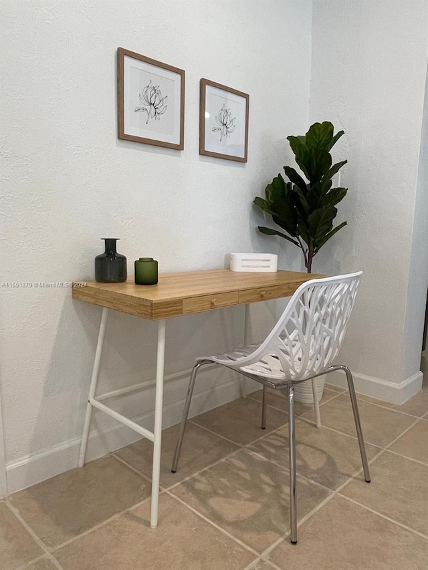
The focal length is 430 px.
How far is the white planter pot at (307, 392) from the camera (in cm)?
224.8
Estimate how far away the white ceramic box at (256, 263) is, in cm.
199.6
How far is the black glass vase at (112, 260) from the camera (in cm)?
148.9
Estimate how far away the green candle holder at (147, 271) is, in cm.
147.3
